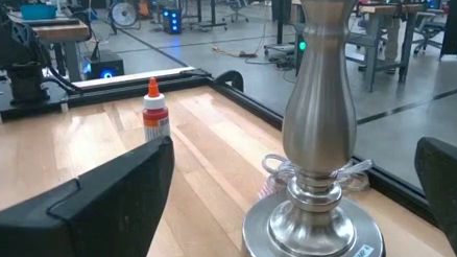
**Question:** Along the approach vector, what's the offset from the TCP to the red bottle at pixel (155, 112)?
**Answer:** about 326 mm

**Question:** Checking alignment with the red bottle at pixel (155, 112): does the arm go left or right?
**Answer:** left

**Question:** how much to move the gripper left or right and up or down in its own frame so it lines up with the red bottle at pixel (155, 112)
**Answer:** left by 148 mm and down by 116 mm

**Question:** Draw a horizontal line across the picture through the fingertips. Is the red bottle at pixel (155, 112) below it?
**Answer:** no

